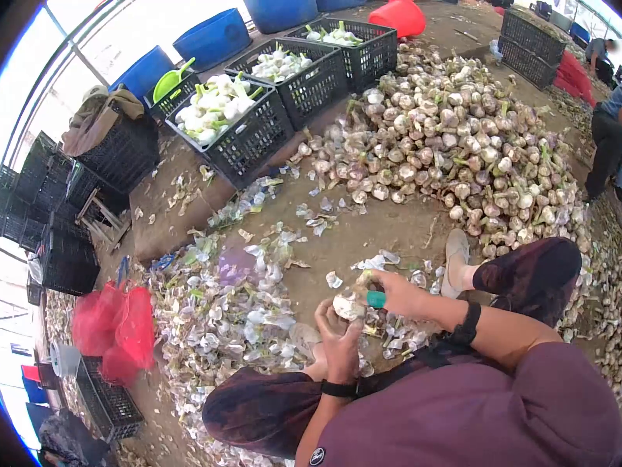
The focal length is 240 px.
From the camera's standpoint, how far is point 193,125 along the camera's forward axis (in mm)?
644

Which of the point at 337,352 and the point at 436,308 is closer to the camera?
the point at 436,308

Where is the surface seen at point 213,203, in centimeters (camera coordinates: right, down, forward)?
(-38.5, -11.9, 89.0)

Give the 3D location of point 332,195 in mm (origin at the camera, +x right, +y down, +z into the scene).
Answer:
(78, -137, 855)

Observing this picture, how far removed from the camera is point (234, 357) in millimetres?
636

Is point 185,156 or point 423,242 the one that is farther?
point 185,156

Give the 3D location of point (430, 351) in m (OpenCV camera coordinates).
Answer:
(0.191, 0.194, 0.321)

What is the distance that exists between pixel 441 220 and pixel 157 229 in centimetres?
109.8

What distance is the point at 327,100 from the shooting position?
2.716 ft

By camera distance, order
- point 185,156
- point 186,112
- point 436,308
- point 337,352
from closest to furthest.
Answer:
point 436,308 → point 337,352 → point 186,112 → point 185,156

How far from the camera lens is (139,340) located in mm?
658

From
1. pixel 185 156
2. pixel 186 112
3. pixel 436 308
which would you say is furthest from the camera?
pixel 185 156

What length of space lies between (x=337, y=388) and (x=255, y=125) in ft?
2.36

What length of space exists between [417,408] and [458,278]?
1.705 ft

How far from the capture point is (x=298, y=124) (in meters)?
0.81

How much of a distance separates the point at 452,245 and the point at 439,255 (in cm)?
6.2

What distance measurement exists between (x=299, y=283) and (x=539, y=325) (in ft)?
2.19

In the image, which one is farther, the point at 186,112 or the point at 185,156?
the point at 185,156

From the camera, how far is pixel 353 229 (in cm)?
78.6

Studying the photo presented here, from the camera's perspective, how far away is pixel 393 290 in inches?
12.90

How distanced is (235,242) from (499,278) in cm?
85.5

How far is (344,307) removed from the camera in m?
0.36

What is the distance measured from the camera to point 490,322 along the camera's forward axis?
0.25m
